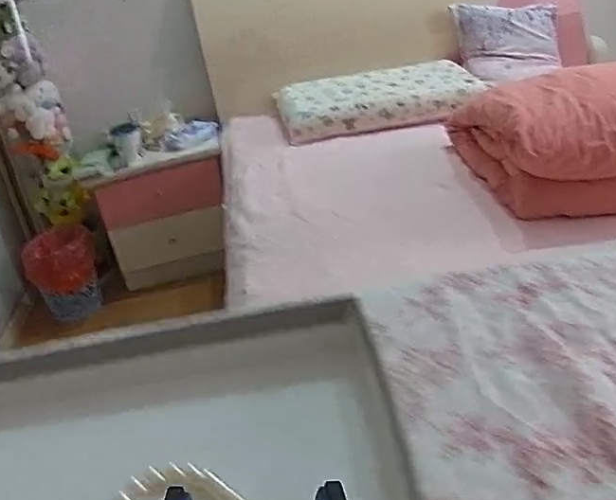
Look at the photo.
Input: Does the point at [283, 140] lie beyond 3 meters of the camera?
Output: no
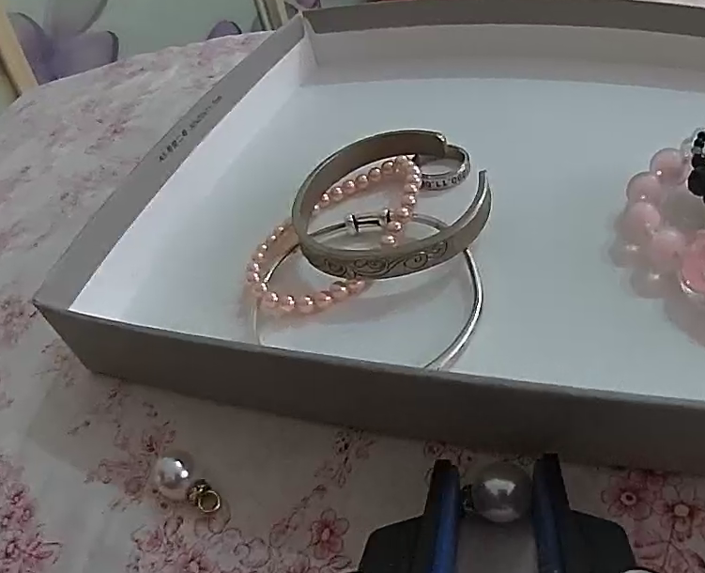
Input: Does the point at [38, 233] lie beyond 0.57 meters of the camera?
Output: no
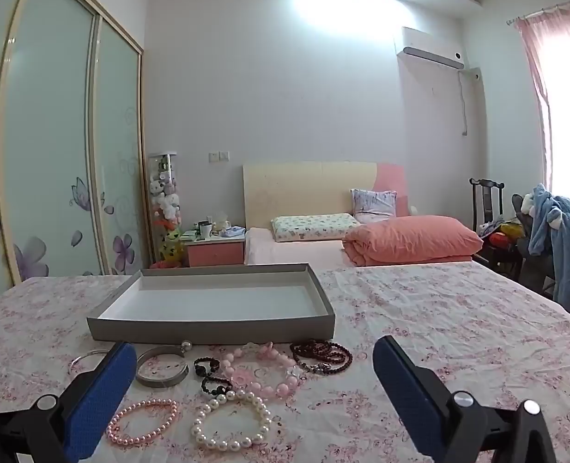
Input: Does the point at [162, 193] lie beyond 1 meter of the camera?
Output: yes
